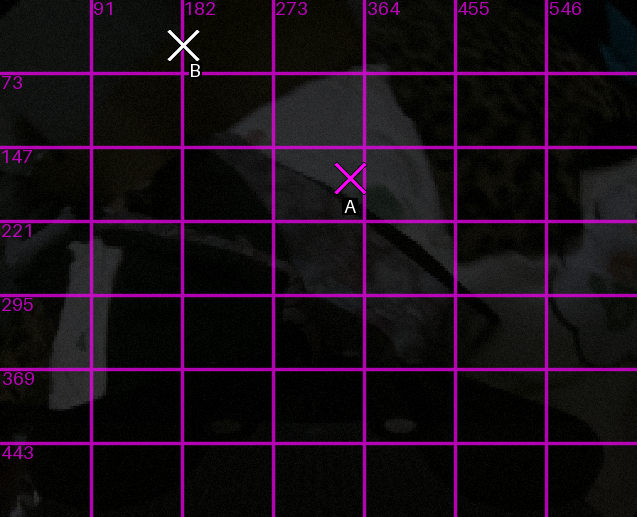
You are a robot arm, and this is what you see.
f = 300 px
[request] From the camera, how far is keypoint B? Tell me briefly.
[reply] Around 0.313 metres.
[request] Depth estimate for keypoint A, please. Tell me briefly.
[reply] Its depth is about 0.238 metres.
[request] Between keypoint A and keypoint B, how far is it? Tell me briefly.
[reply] About 0.350 metres, straight-line.
